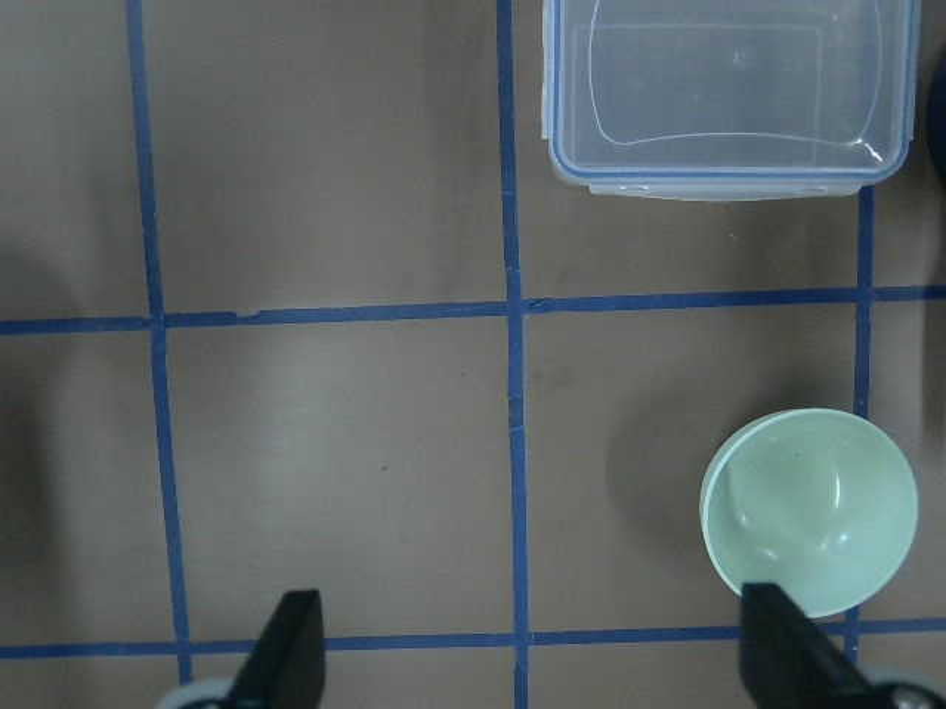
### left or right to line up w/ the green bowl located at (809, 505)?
Right

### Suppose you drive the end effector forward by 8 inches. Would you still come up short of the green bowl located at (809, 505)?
Yes

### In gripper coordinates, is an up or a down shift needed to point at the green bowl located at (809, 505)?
Down

